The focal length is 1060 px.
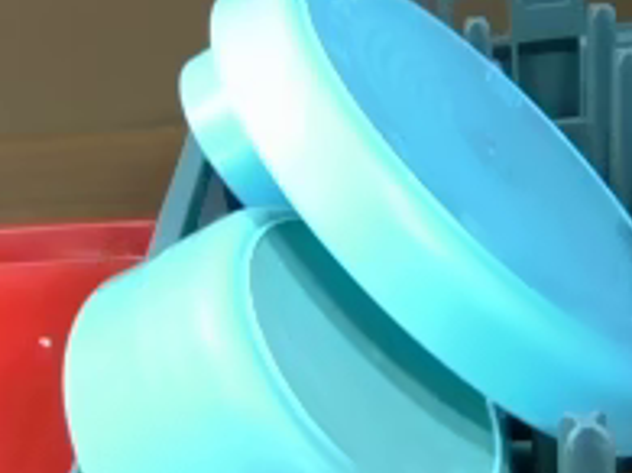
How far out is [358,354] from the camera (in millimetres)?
255

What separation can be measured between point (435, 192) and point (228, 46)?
0.071 metres

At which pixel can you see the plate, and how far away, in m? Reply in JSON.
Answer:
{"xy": [461, 215], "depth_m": 0.263}

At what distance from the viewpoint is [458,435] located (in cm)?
26.5

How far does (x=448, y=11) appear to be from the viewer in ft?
1.696

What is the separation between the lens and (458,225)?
0.258m

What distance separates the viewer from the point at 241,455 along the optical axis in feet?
0.729

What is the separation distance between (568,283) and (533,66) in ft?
0.862

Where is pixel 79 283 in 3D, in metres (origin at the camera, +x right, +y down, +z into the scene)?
(-0.112, 0.022, 0.490)

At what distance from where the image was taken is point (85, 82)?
0.637 m

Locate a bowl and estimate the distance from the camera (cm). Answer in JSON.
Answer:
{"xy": [267, 438], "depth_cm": 22.2}

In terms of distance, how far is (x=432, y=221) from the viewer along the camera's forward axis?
0.830 feet

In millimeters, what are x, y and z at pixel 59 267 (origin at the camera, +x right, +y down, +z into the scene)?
(-126, 15, 507)

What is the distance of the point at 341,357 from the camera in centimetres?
25.0
